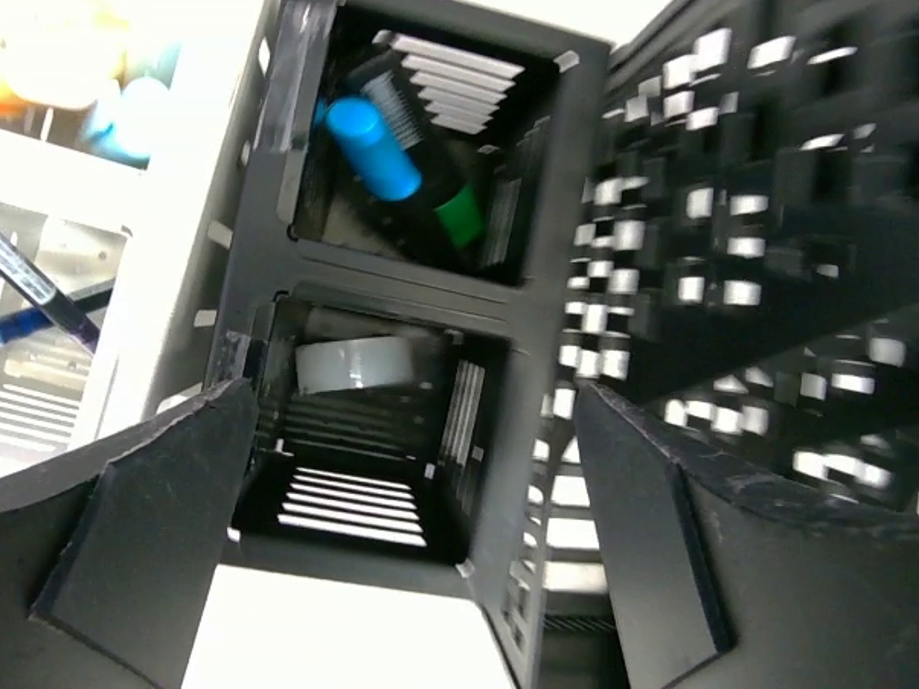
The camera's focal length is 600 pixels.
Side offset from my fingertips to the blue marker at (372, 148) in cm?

1.6 cm to the left

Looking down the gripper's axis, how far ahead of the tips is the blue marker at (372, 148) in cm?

Around 9.4 cm

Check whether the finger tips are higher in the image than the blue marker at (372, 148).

No

